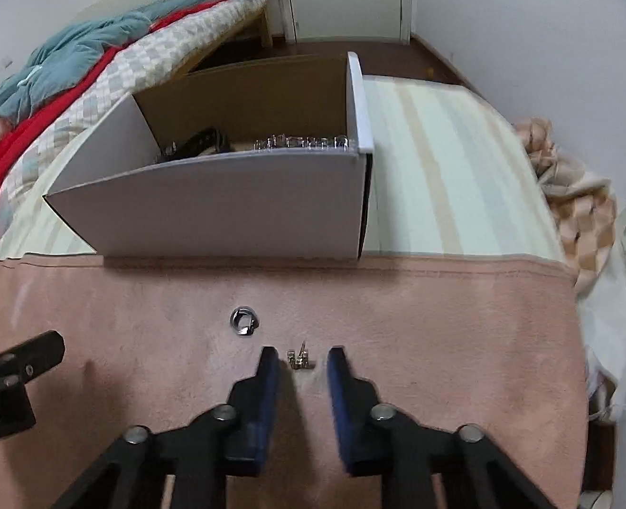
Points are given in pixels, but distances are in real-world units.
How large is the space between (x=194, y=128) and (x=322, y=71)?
11.2cm

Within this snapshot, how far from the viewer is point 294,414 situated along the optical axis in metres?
0.11

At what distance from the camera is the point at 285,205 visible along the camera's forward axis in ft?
0.40

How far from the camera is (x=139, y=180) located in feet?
0.36

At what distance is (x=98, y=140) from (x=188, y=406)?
18.3cm

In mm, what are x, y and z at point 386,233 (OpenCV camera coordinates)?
(42, -12, 163)

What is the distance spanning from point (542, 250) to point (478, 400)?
0.360ft

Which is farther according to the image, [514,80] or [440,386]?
[514,80]

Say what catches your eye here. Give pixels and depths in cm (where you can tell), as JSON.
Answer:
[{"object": "silver chain", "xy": [301, 141]}, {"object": "open white cardboard box", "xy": [228, 210], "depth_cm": 12.6}, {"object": "small silver stud earring", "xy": [299, 359], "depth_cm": 12.5}, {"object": "pink suede-like cloth", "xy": [423, 330], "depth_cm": 13.0}, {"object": "small silver ring", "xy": [243, 321]}]

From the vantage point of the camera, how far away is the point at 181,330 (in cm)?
13.8

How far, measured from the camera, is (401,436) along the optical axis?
64 mm

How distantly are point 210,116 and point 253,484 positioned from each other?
24.0 cm

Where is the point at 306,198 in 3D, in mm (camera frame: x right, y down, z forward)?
(-2, -23, 118)

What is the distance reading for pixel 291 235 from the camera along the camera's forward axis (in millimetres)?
140

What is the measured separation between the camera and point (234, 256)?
0.16 m

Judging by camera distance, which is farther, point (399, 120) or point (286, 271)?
point (399, 120)

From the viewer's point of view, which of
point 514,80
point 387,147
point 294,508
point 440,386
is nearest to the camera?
point 294,508

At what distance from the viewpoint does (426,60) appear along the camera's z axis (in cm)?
146.0
